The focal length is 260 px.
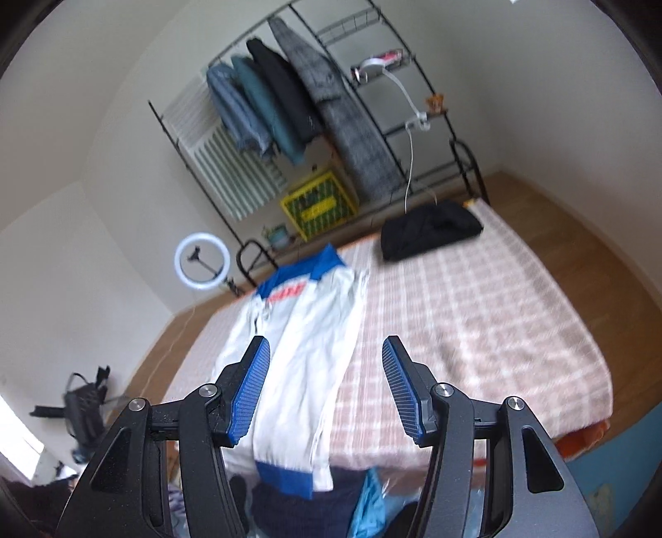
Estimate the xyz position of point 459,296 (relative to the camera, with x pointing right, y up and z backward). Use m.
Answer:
(0.222, -0.035, -0.384)

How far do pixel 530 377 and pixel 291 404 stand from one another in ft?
1.13

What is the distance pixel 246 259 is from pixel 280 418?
5.677 ft

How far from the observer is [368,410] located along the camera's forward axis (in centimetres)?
30.8

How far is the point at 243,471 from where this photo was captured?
0.33 m

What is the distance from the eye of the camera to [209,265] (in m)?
2.20

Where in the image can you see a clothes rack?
(329,50)

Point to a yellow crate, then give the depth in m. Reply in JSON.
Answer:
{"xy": [319, 205], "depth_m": 1.211}

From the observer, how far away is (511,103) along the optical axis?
73.0 centimetres

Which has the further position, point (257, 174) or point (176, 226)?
point (176, 226)

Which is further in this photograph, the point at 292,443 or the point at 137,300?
the point at 137,300

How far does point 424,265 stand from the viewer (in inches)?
19.89

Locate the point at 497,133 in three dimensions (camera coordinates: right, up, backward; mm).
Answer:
(986, 818, -1056)

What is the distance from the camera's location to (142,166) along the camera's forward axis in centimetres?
170.2

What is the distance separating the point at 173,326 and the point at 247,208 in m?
1.93

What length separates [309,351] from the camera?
1.499ft

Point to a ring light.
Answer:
(202,268)

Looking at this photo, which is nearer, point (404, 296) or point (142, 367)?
point (404, 296)

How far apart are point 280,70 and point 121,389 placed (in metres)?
3.02

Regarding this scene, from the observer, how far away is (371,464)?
247 millimetres
